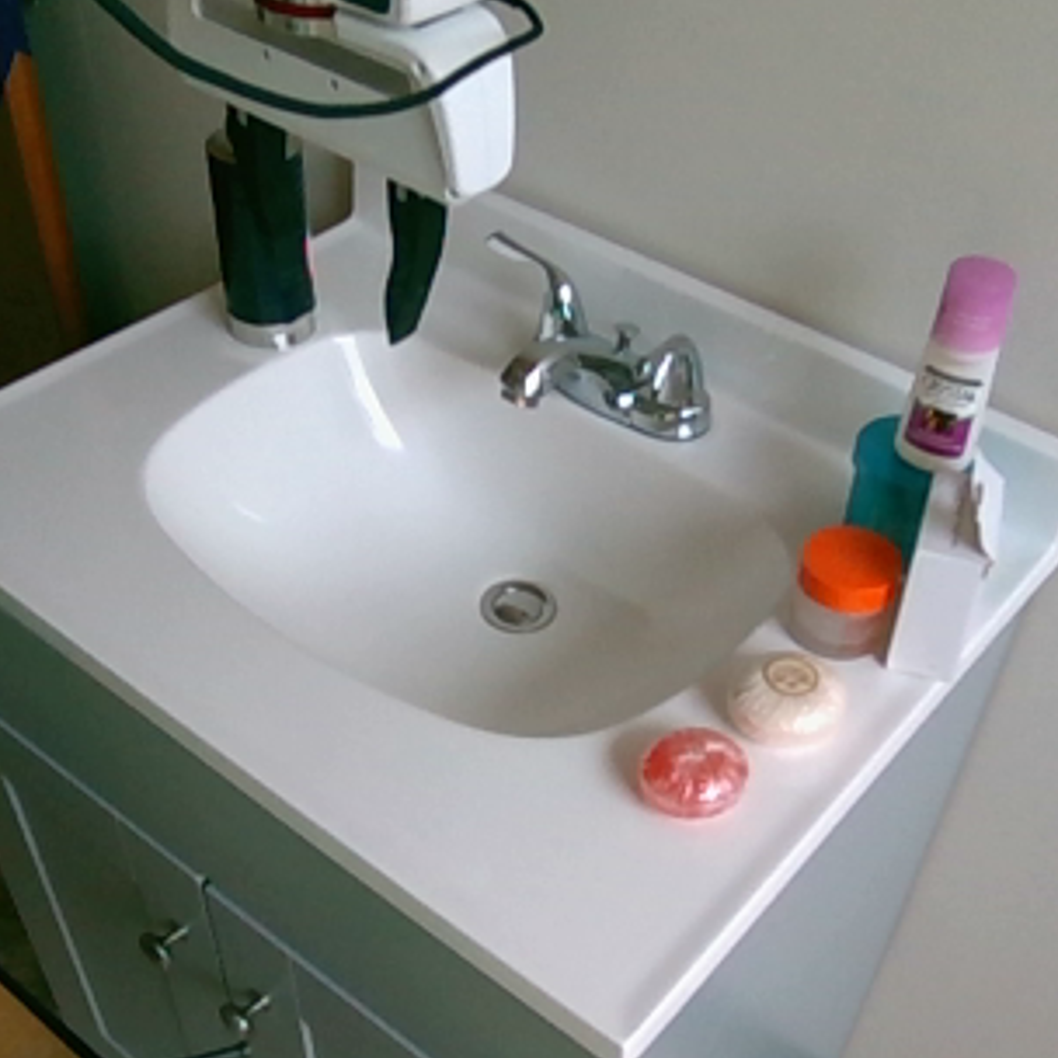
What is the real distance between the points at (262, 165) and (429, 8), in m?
0.17
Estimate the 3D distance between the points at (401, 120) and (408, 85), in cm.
1.5
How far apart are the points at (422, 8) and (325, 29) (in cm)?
7.6
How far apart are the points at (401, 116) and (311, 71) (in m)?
0.06
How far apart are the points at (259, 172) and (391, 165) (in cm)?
10.8
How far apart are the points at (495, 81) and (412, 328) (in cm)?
14.6
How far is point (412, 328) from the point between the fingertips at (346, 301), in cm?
4.8
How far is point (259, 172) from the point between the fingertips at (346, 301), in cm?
7.5
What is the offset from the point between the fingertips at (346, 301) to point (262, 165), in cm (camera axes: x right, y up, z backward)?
-3.7, 5.8, 3.4
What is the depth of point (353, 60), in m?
0.59
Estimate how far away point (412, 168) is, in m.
0.60
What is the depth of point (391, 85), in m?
0.58
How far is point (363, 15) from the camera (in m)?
0.56
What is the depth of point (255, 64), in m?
0.63
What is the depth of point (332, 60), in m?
0.60
